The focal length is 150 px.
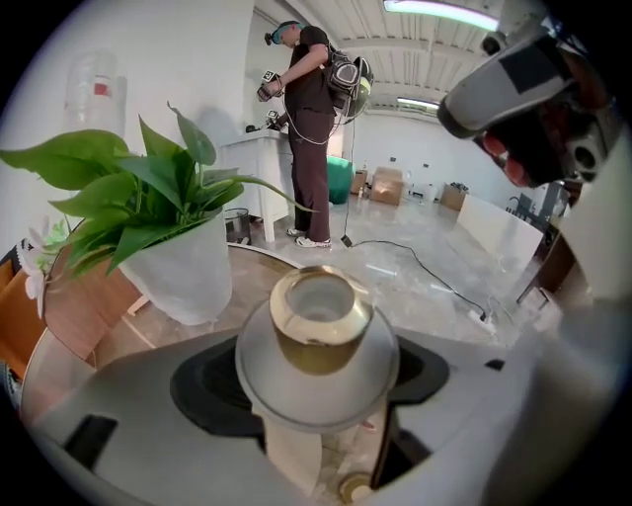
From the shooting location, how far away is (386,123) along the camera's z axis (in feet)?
12.438

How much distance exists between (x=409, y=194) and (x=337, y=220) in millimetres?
4471

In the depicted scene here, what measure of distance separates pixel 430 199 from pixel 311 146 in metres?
5.114

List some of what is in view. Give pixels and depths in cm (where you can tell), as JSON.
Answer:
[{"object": "white pot", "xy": [187, 276]}, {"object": "person", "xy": [311, 127], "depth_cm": 71.3}]

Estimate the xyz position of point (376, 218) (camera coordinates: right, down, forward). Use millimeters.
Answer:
(811, -462, 1909)

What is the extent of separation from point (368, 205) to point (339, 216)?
105.0 cm

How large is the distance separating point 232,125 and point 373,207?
232.0 centimetres

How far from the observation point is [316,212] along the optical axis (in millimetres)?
1012

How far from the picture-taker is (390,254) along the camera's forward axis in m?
1.168

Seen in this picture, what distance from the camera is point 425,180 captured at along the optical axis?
166.66 inches

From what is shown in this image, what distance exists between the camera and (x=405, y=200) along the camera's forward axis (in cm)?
346.5

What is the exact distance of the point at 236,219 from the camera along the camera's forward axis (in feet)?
3.473

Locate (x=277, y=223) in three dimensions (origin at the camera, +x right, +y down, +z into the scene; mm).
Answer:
(-412, -312, 1546)

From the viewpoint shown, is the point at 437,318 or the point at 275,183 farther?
the point at 275,183

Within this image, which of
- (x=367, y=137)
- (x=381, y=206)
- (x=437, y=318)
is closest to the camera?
(x=437, y=318)

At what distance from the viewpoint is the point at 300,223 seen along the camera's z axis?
124.0cm

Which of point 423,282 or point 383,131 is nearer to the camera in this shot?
point 423,282

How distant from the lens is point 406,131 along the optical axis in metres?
3.705
